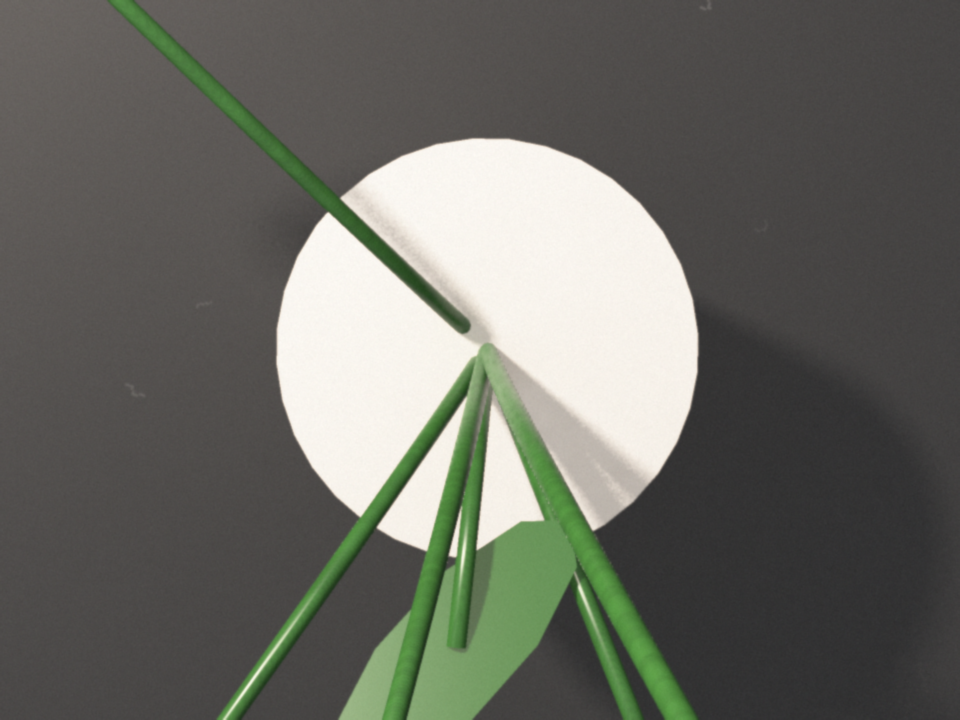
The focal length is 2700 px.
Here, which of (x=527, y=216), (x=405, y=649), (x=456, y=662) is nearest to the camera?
(x=405, y=649)

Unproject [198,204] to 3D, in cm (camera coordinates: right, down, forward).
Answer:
(-7.1, -3.9, 68.1)

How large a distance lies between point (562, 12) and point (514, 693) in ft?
0.566

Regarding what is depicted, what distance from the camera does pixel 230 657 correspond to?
0.684 metres

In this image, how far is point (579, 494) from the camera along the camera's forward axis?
59.9 cm

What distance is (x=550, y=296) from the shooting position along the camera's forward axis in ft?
1.961

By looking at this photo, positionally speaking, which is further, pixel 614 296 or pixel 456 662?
pixel 614 296

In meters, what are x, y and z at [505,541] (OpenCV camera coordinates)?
(0.005, 0.037, 0.548)

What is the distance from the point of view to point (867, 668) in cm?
68.4

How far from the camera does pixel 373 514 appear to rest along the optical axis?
0.543 meters

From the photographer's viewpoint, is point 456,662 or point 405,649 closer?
point 405,649

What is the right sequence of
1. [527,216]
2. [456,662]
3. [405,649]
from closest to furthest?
[405,649]
[456,662]
[527,216]

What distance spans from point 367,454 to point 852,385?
0.480 feet

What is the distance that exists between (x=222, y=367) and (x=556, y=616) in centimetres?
10.5

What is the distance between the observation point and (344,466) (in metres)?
0.599

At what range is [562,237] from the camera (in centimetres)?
59.7

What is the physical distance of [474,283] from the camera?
59.8 cm

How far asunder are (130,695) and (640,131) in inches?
7.58

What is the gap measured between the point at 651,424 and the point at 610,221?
0.046m

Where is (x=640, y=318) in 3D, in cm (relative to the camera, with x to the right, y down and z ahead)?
(3.6, -0.9, 59.8)

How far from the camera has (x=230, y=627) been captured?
684 millimetres

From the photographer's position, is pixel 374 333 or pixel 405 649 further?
pixel 374 333

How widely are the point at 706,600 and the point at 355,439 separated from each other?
0.128 meters
